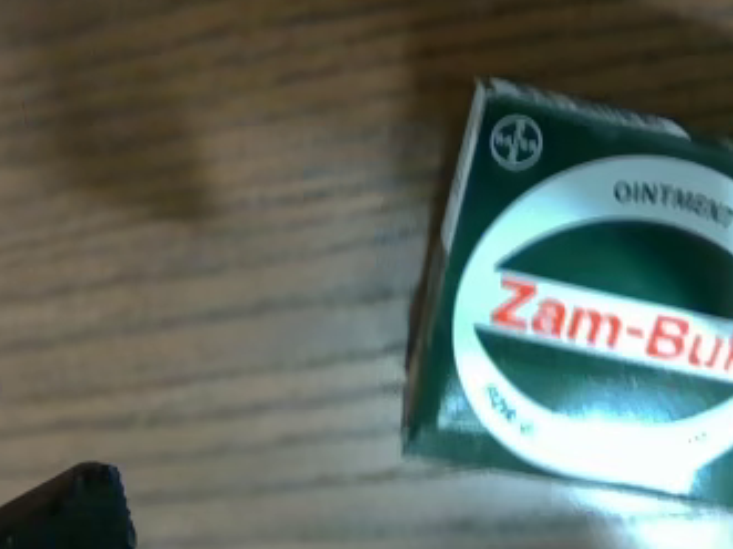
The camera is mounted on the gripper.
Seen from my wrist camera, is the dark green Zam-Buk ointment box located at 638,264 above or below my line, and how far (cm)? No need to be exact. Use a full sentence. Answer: In the tool frame, the up-or-down offset from the tool line to the dark green Zam-Buk ointment box located at 638,264 is 2 centimetres up.
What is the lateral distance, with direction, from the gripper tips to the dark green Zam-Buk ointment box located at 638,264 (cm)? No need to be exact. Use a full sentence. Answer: To line the gripper up with the dark green Zam-Buk ointment box located at 638,264, it needs to move 3 centimetres to the right.
